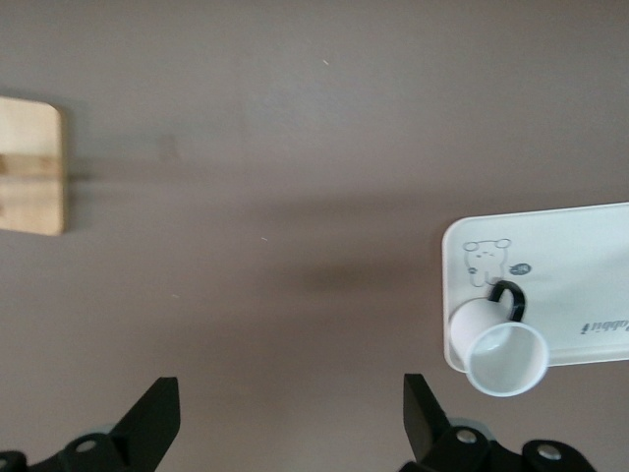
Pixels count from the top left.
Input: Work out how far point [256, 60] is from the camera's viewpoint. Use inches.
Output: ~17.3 inches
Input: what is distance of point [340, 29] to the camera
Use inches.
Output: ~16.9 inches
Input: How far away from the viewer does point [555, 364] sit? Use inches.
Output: ~20.5 inches
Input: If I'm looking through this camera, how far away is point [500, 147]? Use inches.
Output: ~18.0 inches
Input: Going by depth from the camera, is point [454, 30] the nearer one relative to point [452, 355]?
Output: yes
